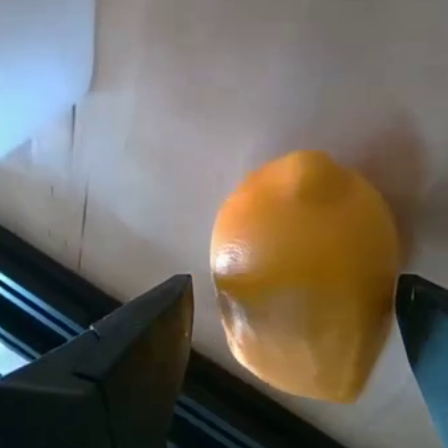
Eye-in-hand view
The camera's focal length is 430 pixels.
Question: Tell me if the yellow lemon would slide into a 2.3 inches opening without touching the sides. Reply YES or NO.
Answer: YES

